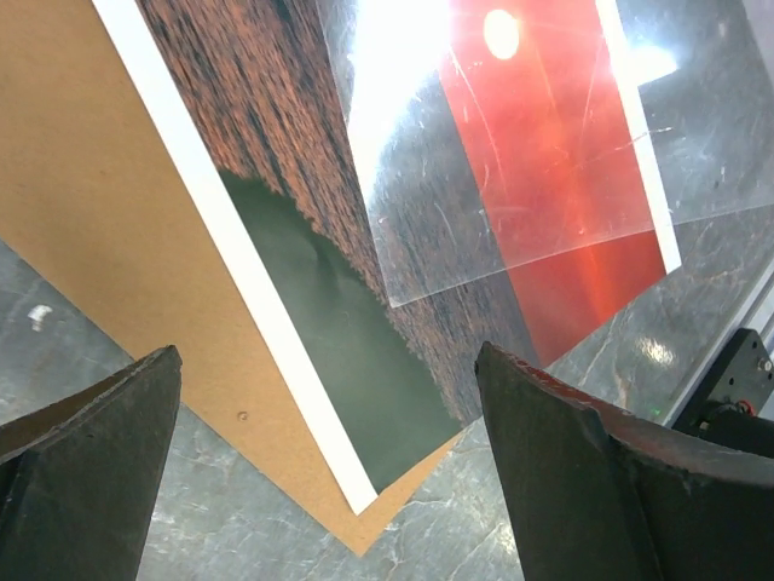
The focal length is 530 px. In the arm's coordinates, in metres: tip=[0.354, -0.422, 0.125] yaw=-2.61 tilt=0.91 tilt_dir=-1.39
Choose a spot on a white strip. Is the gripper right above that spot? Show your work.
White strip: at (226, 236)
Spot straight below the gripper: (238, 322)
Error right in the picture ≈ -0.005 m
Error up in the picture ≈ 0.040 m
Picture right, in the arm's axes = (cos(yaw), sin(yaw)) = (cos(-2.61), sin(-2.61)) = (-0.862, -0.507)
Picture up, in the arm's axes = (-sin(yaw), cos(yaw)) = (0.507, -0.862)
Move = error right · picture right + error up · picture up = -0.005 · (-0.862, -0.507) + 0.040 · (0.507, -0.862) = (0.025, -0.032) m
Goal = tip + move = (0.354, -0.422) + (0.025, -0.032) = (0.379, -0.454) m
Distance to move = √(0.025² + (-0.032)²) = 0.041 m
Lined up (within 0.02 m)? 0.041 ≥ 0.02, so no
